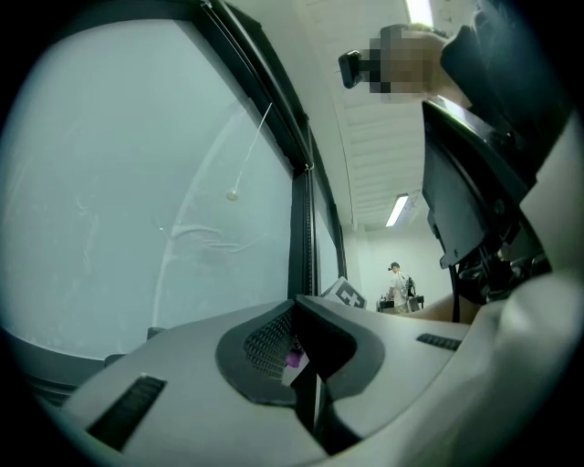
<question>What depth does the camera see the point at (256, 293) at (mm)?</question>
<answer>312 millimeters</answer>
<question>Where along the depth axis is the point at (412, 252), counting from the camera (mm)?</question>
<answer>2673 millimeters</answer>
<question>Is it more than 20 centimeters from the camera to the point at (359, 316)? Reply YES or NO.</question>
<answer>NO</answer>
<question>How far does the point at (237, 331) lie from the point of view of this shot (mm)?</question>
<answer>61 millimeters</answer>
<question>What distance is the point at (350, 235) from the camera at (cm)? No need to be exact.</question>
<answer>288 centimeters</answer>
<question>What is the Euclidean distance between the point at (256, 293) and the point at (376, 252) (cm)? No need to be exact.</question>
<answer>330 centimeters</answer>
